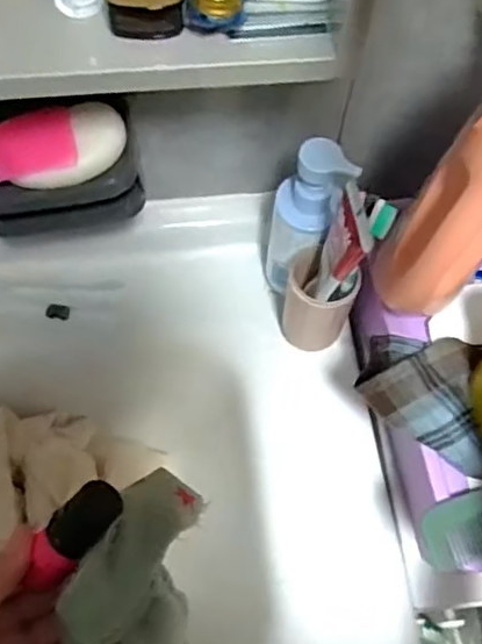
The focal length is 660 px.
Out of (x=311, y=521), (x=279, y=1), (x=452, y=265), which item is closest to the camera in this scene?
(x=279, y=1)

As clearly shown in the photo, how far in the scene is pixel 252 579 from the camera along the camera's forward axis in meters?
0.571

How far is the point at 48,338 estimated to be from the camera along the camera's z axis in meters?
0.650

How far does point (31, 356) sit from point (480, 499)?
1.421ft

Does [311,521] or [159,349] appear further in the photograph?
[159,349]

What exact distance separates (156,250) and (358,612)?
38.2cm

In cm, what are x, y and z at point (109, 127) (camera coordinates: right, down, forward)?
(-9.3, -13.7, 48.8)

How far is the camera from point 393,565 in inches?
21.68

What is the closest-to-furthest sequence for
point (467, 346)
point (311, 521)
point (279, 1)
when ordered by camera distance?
point (279, 1) < point (467, 346) < point (311, 521)

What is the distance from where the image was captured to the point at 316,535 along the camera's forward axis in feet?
1.857

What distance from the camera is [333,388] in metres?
0.627

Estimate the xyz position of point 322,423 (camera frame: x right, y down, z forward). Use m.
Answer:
(0.076, 0.095, 0.612)

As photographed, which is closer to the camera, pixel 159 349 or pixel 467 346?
pixel 467 346

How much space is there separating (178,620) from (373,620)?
0.890 feet

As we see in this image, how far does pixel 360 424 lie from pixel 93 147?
335mm

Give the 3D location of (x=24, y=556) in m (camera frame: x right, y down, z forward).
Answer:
(-0.094, 0.102, 0.282)

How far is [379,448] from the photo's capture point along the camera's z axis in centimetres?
59.7

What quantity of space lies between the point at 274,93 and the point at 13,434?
0.395 m

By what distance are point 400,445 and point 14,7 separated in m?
0.446

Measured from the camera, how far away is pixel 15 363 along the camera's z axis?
650 millimetres

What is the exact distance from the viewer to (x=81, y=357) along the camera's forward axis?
0.674 m

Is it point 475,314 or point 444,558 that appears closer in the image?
point 444,558

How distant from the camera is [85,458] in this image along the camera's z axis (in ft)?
2.178
